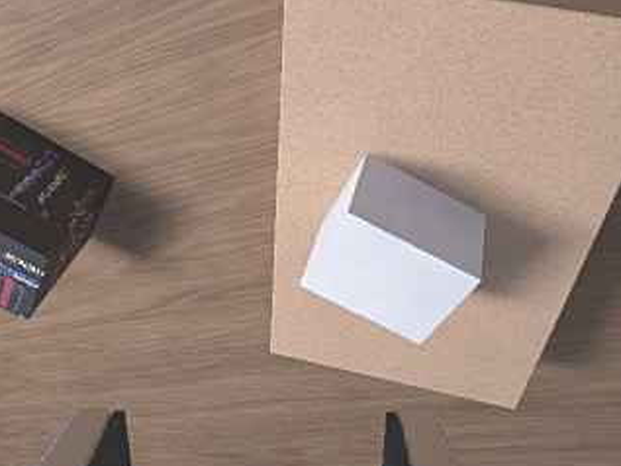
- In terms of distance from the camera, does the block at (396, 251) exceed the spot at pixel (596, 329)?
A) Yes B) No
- B
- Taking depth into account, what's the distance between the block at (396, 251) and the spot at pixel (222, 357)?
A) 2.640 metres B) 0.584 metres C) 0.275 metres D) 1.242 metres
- C
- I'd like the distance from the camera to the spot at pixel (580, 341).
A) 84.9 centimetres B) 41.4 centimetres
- B
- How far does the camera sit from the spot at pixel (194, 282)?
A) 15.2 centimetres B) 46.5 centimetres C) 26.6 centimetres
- B
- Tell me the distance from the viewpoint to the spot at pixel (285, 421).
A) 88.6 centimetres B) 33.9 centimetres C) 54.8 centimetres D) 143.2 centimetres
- C
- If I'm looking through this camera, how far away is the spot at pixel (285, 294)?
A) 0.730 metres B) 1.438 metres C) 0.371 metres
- C
